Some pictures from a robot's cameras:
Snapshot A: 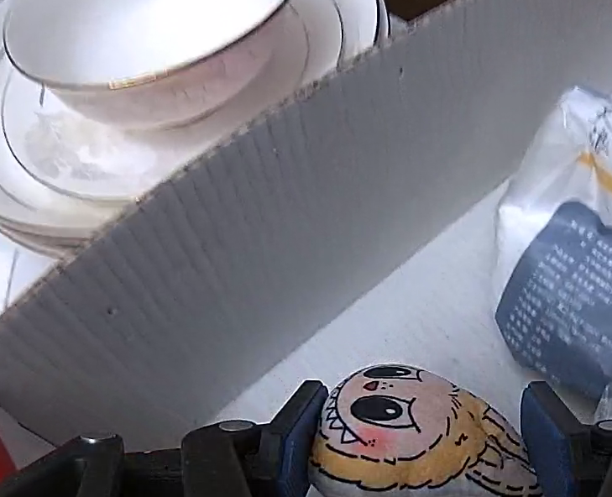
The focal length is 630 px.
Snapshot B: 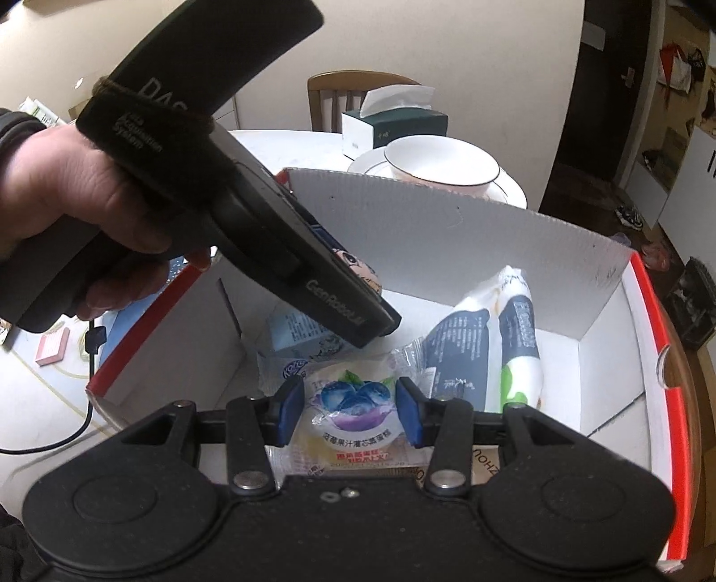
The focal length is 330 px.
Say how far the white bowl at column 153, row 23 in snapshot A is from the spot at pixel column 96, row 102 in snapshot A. Roughly 2.4 in
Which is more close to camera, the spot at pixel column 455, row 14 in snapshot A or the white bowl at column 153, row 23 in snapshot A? The spot at pixel column 455, row 14 in snapshot A
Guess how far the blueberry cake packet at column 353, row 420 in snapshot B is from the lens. Roughly 5.1 in
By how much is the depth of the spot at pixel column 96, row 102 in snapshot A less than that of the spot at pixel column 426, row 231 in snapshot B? 1.7 in
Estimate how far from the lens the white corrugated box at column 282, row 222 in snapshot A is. Roughly 6.6 in
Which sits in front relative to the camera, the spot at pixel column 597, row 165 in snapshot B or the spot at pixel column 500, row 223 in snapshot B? The spot at pixel column 500, row 223 in snapshot B
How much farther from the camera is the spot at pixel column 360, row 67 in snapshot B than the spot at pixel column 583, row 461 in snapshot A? 34.6 in
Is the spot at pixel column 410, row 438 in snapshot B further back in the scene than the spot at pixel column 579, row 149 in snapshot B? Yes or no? No
